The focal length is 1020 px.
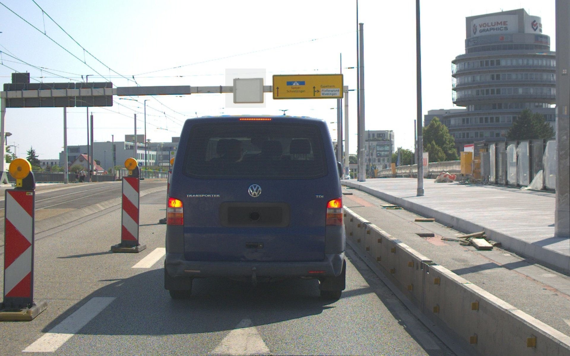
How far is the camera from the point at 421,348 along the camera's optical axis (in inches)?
323

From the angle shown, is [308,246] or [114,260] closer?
[308,246]

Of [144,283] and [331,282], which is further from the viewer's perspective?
[144,283]

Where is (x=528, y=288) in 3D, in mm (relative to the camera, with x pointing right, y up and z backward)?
(2971, -1375, -12308)

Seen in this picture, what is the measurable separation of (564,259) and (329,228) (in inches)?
244

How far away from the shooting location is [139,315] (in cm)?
995

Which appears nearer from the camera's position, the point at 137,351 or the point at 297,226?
the point at 137,351

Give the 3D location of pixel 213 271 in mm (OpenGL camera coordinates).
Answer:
(-682, -942, -9893)

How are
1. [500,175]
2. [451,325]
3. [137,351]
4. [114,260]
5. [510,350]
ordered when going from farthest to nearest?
1. [500,175]
2. [114,260]
3. [451,325]
4. [137,351]
5. [510,350]

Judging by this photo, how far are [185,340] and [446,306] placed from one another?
230 cm

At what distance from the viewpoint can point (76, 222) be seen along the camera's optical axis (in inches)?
891

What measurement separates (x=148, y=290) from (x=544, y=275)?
19.2 ft

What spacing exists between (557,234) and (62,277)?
9.13 m

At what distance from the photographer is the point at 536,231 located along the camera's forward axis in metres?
18.8

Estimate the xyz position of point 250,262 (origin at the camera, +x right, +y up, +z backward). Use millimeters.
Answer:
(-321, -864, -9976)

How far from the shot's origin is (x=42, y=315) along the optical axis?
9.46 m

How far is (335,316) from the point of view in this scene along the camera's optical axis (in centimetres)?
974

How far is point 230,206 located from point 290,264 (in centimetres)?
82

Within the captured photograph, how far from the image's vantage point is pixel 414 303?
10695mm

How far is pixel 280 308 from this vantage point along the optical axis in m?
10.5

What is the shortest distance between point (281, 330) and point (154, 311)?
1711 mm

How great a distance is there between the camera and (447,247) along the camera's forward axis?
1790 cm

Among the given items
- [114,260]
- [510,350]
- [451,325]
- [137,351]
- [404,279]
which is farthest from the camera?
[114,260]
